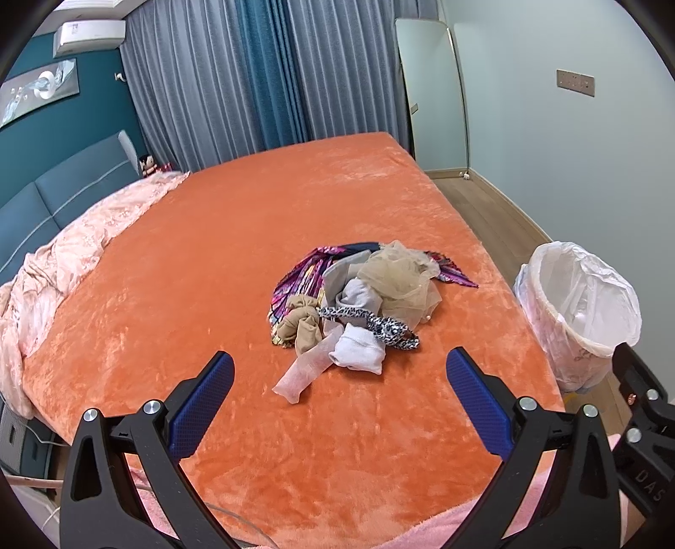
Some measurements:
1. I want the one farther from the camera, the spot at pixel [248, 73] or the spot at pixel [156, 199].
the spot at pixel [248, 73]
2. Which has the larger distance to the camera, the spot at pixel [384, 221] or the spot at pixel [335, 158]?
the spot at pixel [335, 158]
3. Which one is more distant from the lens: the spot at pixel [444, 153] or the spot at pixel [236, 160]?
the spot at pixel [444, 153]
4. How far is the spot at pixel [340, 147] from where the picture was taken?
1.22 m
